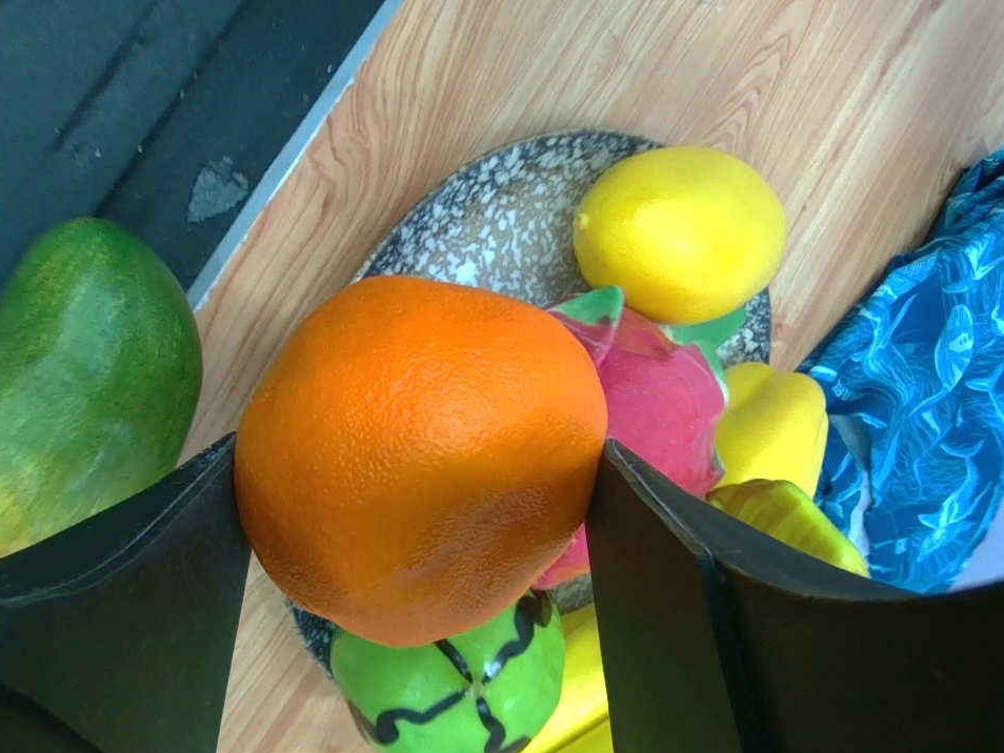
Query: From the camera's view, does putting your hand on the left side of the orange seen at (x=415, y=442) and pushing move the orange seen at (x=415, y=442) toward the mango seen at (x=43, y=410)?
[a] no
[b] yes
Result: a
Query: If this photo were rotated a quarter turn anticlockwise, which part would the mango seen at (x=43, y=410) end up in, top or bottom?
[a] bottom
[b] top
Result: a
